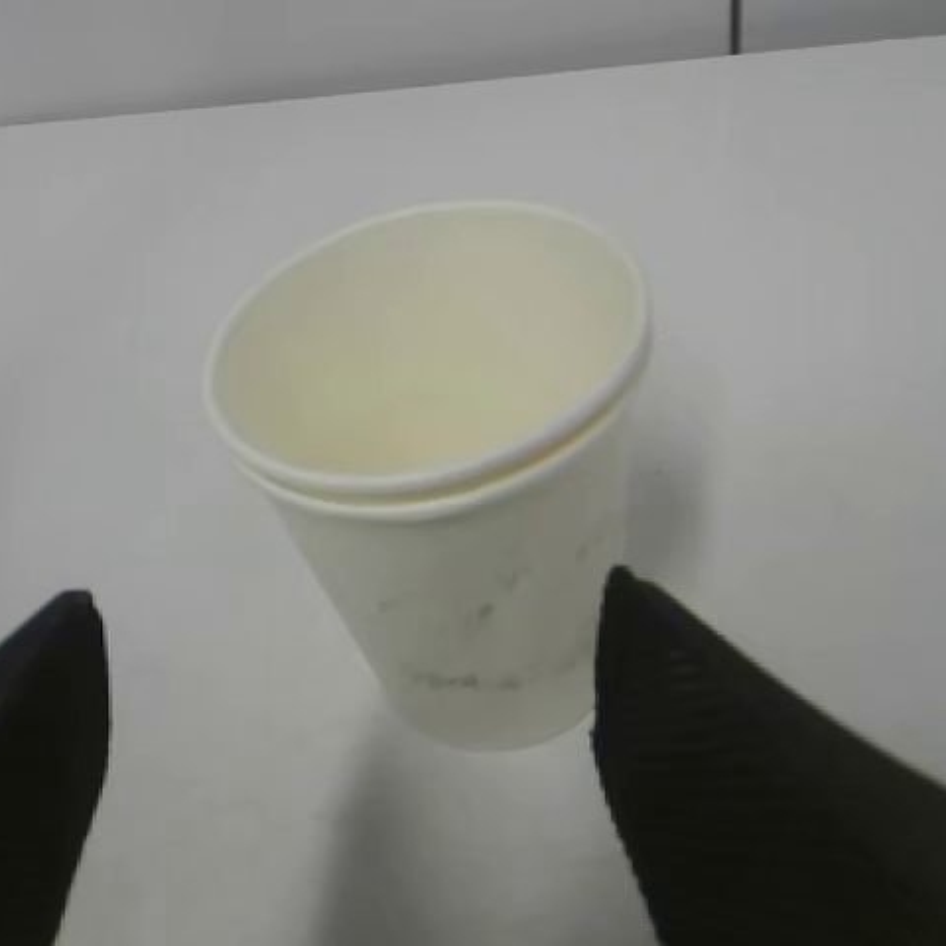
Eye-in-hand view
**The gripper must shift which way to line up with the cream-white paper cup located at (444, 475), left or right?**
Right, as far as I can tell.

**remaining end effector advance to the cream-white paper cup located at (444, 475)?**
0.018 m from the fingertips.

